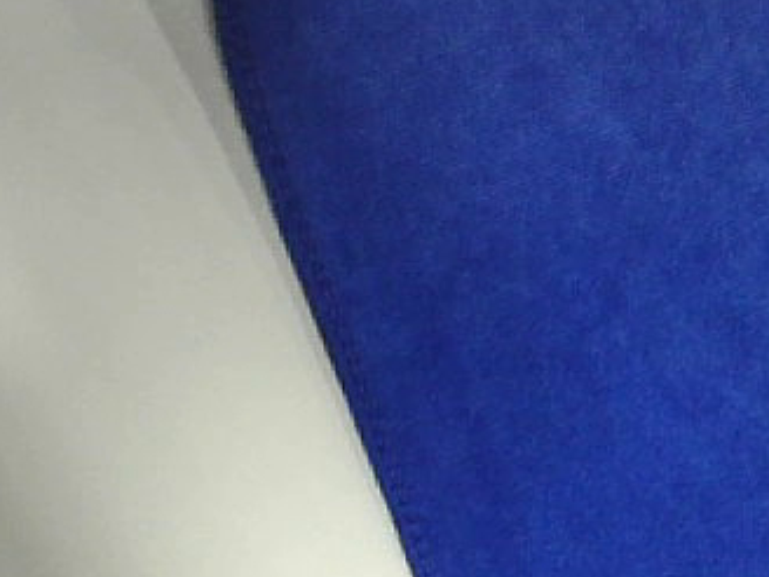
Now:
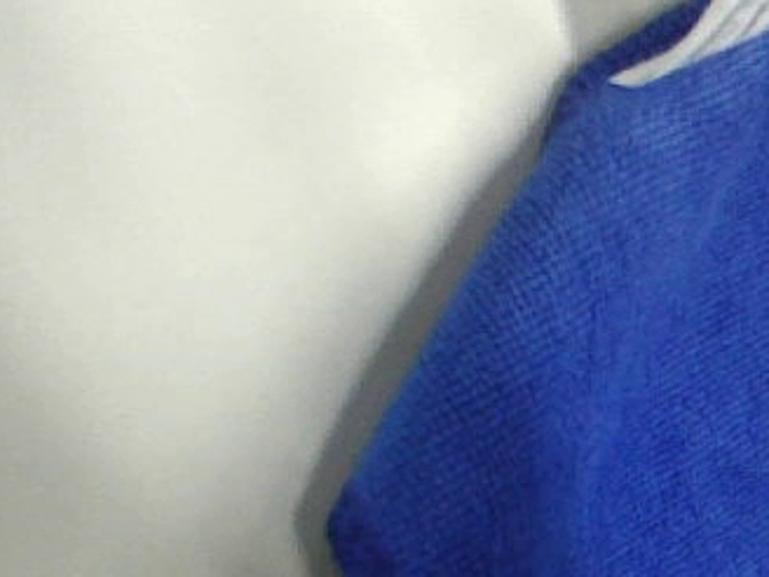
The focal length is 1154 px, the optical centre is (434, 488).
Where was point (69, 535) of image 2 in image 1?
out of view
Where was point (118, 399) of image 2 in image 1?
out of view
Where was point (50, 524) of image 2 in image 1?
out of view
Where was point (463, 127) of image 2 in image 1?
out of view
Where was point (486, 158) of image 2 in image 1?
out of view
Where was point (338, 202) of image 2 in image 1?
out of view
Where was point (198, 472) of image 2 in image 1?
out of view
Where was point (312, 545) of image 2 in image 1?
out of view
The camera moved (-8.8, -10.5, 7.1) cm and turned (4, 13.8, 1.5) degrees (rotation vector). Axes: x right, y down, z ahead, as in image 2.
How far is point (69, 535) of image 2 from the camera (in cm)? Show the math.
Same point in image 1: out of view, so can't triangulate
Depth by eye: about 12.3 cm
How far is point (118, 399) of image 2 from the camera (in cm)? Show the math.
Same point in image 1: out of view, so can't triangulate
Depth by eye: about 12.5 cm
